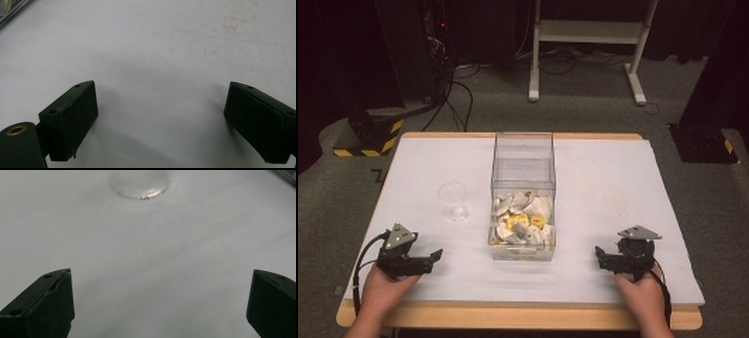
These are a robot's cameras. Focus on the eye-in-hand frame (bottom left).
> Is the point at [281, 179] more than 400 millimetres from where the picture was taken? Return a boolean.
false
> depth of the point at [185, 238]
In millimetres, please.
around 157 millimetres
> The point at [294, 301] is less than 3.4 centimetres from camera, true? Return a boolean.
false
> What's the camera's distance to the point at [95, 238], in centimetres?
around 15.4 centimetres
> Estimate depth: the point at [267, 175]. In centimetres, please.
around 20.0 centimetres
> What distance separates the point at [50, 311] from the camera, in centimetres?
around 7.2 centimetres
